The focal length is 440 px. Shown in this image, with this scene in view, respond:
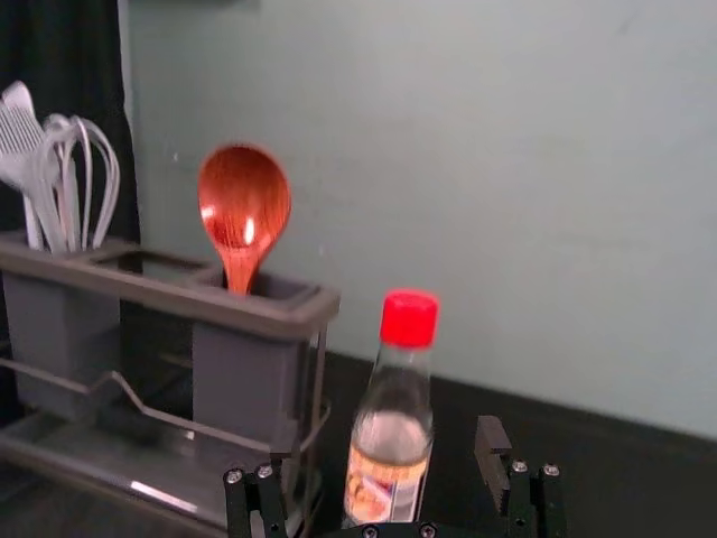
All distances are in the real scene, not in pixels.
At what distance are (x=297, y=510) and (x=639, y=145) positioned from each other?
68.5 centimetres

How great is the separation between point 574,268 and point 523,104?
27.8 centimetres

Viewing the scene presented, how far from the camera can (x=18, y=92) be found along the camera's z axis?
29.0cm

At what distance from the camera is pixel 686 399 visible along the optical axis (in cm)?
73.0

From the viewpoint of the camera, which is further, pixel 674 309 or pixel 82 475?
pixel 674 309

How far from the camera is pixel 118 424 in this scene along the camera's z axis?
1.146 feet

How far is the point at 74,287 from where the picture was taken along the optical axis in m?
0.28

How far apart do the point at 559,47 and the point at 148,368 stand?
0.71 metres

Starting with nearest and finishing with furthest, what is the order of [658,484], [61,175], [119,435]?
1. [61,175]
2. [119,435]
3. [658,484]

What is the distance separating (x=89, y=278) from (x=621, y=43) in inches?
28.81

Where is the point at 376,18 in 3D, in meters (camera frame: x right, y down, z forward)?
(0.031, -0.408, 0.711)

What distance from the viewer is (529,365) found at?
792 mm

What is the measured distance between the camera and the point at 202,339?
247 mm

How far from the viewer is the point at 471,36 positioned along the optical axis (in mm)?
681

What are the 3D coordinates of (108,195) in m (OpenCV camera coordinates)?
(-0.167, -0.050, 0.294)

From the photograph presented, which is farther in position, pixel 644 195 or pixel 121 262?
pixel 644 195

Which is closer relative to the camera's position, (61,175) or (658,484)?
(61,175)

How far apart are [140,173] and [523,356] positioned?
83.6cm

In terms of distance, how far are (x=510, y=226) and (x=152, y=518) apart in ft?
2.11

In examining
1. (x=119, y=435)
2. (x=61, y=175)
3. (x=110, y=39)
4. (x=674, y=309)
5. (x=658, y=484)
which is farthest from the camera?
(x=110, y=39)

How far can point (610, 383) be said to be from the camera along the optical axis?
2.493 feet

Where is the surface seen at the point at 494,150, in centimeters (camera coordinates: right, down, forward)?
(22.3, -19.4, 71.6)

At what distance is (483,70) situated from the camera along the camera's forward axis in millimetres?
689
